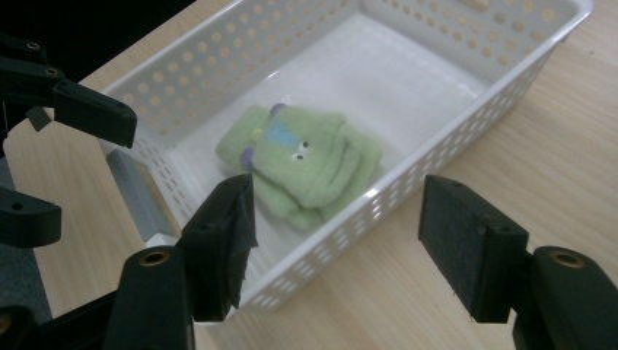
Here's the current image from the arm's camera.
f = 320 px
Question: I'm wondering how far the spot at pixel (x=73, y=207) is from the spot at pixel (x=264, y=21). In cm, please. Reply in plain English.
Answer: Somewhere around 25.7 cm.

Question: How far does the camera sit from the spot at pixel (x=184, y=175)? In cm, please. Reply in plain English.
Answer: Its depth is about 29.6 cm.

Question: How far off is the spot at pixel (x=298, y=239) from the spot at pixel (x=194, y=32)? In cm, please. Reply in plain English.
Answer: About 18.6 cm apart.

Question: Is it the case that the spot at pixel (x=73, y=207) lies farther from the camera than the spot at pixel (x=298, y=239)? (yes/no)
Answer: Yes

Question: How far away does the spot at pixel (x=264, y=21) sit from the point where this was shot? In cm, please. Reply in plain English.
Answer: Its depth is about 29.3 cm.

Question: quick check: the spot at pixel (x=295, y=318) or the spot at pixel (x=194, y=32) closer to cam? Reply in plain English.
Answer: It's the spot at pixel (x=295, y=318).

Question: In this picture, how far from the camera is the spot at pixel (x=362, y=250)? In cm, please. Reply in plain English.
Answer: About 22.9 cm.

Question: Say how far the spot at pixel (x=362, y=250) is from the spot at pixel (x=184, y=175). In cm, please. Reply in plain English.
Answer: Close to 17.7 cm.

